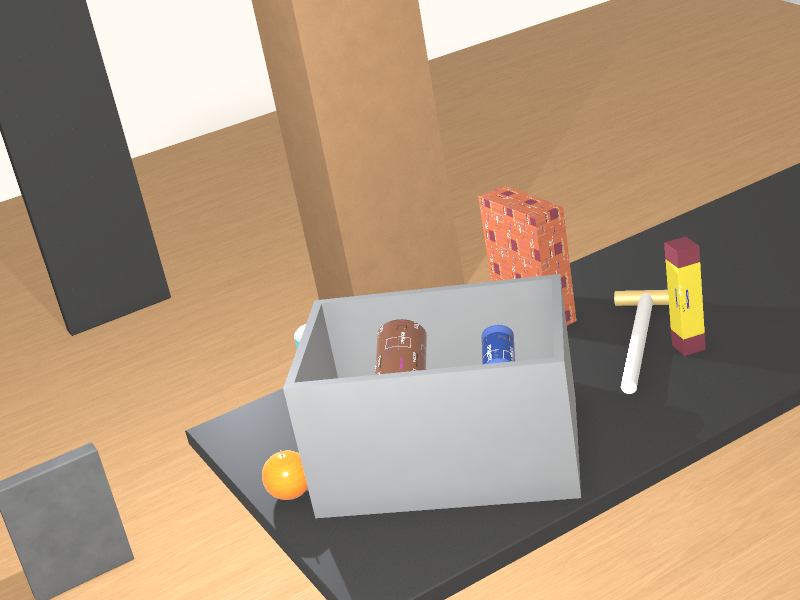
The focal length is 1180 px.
Please report the distance between the lens and the hammer near (x=638, y=330). Reply in plain English.
Close to 1.97 m.
Estimate the extra distance from the camera to the point at (x=482, y=175) compared with the box near (x=685, y=295). Reply in plain English.
It's 3.11 m deeper.
From the camera's point of view, how much farther is the point at (x=785, y=8) than the point at (x=536, y=341)? Reply in plain English.
It's 4.65 m deeper.
